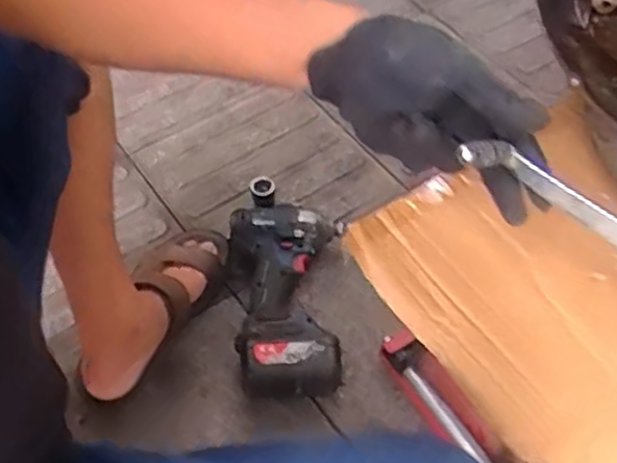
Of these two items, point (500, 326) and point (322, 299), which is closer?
point (500, 326)

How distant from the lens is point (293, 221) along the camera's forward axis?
0.893 m

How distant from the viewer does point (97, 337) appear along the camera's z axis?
719mm

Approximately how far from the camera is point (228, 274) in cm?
90.1

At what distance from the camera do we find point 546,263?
1.692 ft

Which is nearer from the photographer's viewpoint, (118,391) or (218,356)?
(118,391)

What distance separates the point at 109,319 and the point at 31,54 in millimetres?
305

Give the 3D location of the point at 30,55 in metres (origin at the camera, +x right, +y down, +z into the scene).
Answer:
(-0.209, -0.132, 0.519)

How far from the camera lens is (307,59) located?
18.42 inches

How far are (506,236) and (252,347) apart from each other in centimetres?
34.9

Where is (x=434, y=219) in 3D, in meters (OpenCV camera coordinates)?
(0.101, -0.010, 0.559)

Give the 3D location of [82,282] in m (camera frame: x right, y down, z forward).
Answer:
(-0.229, 0.051, 0.700)

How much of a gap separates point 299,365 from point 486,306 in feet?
0.896

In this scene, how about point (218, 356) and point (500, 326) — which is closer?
point (500, 326)

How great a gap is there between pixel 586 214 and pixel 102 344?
49.9 centimetres

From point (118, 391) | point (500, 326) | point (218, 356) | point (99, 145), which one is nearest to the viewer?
point (500, 326)

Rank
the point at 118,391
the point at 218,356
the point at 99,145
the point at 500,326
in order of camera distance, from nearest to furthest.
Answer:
the point at 500,326, the point at 99,145, the point at 118,391, the point at 218,356

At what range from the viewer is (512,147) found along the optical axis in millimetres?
447

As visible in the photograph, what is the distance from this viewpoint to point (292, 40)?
0.471 metres

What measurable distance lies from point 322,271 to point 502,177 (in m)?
0.429

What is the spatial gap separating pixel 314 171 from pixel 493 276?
0.483 m

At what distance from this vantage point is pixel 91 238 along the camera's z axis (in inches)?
27.34

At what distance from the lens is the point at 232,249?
0.909 meters
